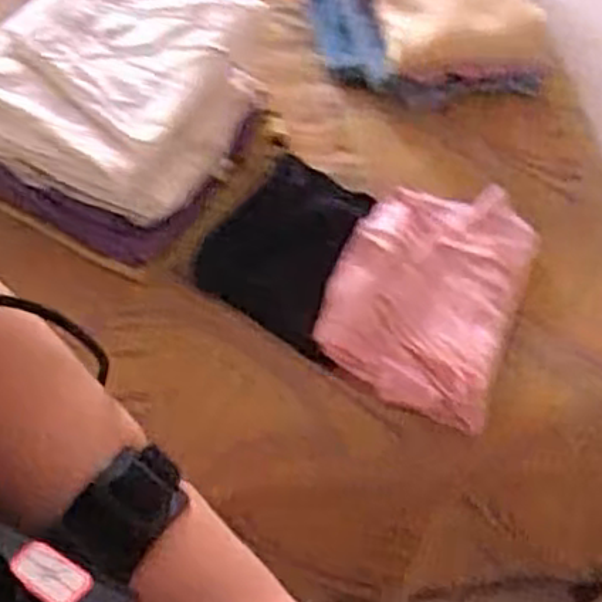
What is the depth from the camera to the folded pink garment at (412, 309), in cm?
107.1
